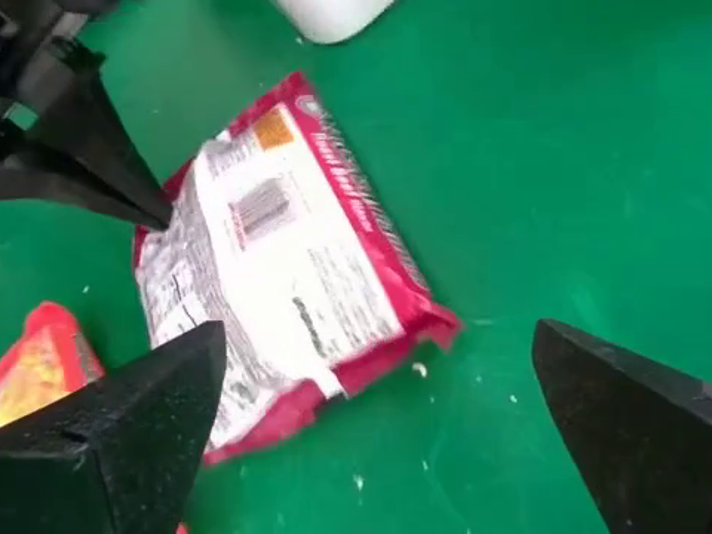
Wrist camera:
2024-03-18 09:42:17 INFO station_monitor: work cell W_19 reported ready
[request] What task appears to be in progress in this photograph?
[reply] A gripper appears to be handling or sorting packets on a green surface.
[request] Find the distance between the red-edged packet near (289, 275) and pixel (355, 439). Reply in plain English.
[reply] Measured in 3D, the distance from the red-edged packet near (289, 275) to pixel (355, 439) is 6.3 centimeters.
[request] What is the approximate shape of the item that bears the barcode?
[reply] Roughly rectangular
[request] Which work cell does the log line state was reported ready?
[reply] W_19
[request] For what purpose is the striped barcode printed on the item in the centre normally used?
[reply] It is normally scanned to identify the product, for example at a shop checkout.
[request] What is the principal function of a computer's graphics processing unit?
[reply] It performs many calculations in parallel, chiefly to render images and video.
